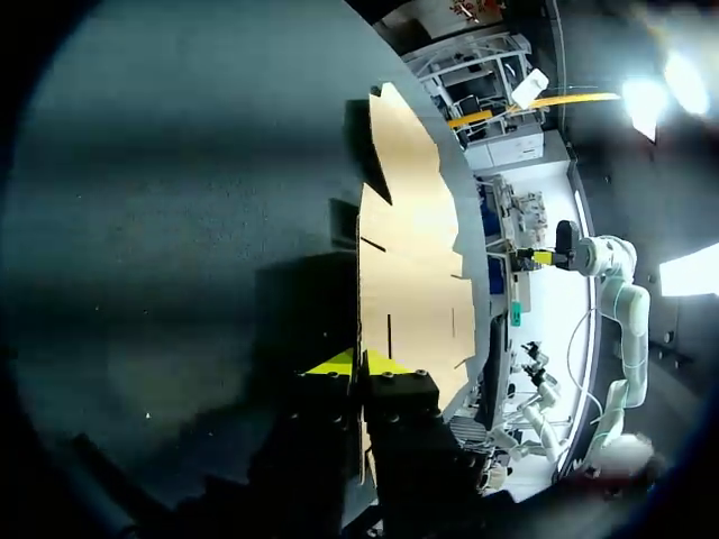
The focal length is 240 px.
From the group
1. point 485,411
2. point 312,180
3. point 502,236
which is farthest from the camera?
point 502,236

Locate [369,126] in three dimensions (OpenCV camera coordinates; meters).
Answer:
(0.007, -0.129, 0.197)

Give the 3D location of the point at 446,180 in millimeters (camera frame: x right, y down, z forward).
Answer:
(156, -154, 398)

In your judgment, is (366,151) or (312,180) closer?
(312,180)

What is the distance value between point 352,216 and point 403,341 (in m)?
0.11

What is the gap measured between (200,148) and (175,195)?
2.5 cm

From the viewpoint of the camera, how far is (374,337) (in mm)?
152

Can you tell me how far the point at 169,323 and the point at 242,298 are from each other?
3.5 centimetres

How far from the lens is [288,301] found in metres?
0.11

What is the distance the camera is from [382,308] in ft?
0.54

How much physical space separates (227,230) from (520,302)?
4910 mm

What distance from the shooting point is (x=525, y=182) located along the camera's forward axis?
4.00 m

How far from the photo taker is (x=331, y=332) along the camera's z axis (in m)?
0.13

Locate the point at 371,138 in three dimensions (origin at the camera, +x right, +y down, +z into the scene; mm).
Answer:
(9, -115, 196)

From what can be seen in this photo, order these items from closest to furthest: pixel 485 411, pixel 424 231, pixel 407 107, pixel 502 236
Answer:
pixel 424 231
pixel 407 107
pixel 485 411
pixel 502 236

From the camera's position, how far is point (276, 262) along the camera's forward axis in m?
0.11

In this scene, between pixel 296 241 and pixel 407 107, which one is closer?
pixel 296 241

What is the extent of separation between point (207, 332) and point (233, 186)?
0.06 m

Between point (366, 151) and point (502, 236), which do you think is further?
point (502, 236)

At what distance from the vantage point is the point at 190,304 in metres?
0.07

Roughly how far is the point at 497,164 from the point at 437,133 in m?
4.44

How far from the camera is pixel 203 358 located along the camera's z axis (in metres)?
0.07

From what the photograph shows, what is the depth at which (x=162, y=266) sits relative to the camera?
0.07 m
